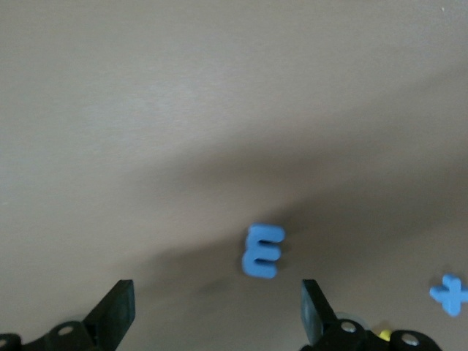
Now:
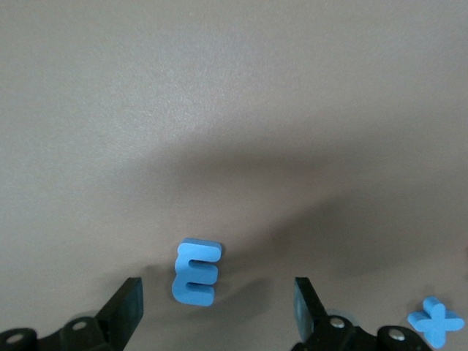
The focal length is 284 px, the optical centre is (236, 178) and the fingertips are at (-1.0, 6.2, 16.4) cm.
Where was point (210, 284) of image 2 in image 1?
[274, 260]
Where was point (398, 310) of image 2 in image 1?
[421, 284]
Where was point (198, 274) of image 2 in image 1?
[264, 252]
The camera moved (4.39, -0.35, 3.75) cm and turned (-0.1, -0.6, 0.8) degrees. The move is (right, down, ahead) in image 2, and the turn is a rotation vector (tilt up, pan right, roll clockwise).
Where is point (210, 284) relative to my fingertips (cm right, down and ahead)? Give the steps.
In image 1: (274, 260)
Lens distortion: small
Without the rotation = (274, 260) rotated by (0.1, 0.6, -0.8) degrees = (278, 259)
Parallax in x = 278 - 210 = 68 px
Pixels from centre = 278 - 236 = 42 px
Depth = (focal length · move right - pixels from centre · move ahead) / parallax = (284 · 4.39 - 42 · 3.75) / 68 = (1246.76 - 157.5) / 68 = 1089.26 / 68 = 16.0 cm
Right of the camera = (x - centre x) · depth / focal length = (210 - 236) · 16.0 / 284 = -1.5 cm
Down from the camera = (y - centre y) · depth / focal length = (284 - 178) · 16.0 / 284 = 6.0 cm
From the fingertips = (right, down, depth) - fingertips = (-1.5, 6.0, 16.0) - (-1.0, 6.2, 16.4) = (-0.5, -0.2, -0.4) cm
Between the fingers? yes
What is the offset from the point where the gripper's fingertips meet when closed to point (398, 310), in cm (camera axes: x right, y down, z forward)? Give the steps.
In image 1: (421, 284)
Lens distortion: small
Without the rotation = (421, 284) rotated by (0.1, 0.6, -0.8) degrees = (427, 282)
Parallax in x = 427 - 398 = 29 px
Pixels from centre = 427 - 236 = 191 px
Depth = (focal length · move right - pixels from centre · move ahead) / parallax = (284 · 4.39 - 191 · 3.75) / 29 = (1246.76 - 716.25) / 29 = 530.51 / 29 = 18.3 cm
Right of the camera = (x - centre x) · depth / focal length = (398 - 236) · 18.3 / 284 = 10.4 cm
Down from the camera = (y - centre y) · depth / focal length = (310 - 178) · 18.3 / 284 = 8.5 cm
From the fingertips = (right, down, depth) - fingertips = (10.4, 8.5, 18.3) - (-1.0, 6.2, 16.4) = (11.4, 2.3, 1.9) cm
Between the fingers? no
